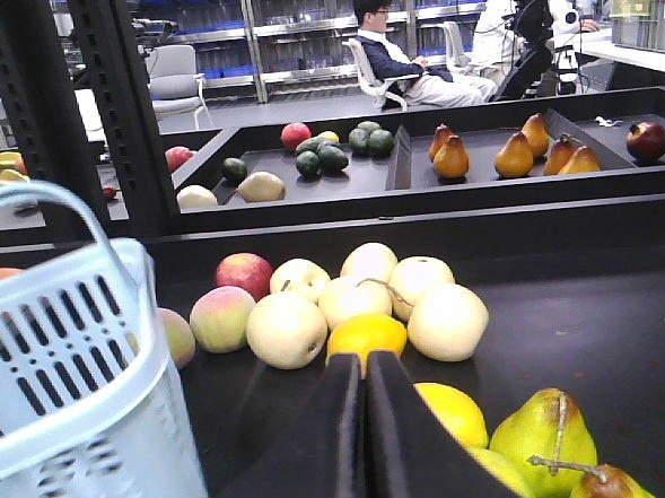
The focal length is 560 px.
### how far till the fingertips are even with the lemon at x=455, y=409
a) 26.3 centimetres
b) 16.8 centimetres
a

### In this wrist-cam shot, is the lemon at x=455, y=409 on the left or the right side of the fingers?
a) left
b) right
b

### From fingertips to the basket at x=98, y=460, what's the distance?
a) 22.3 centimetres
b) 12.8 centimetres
a

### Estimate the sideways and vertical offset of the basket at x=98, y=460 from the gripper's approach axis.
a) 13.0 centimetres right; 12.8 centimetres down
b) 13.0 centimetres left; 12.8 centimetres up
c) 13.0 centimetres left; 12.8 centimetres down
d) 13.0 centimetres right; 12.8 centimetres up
c

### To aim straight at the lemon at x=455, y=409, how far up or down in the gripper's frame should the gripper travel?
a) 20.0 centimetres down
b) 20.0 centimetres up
a

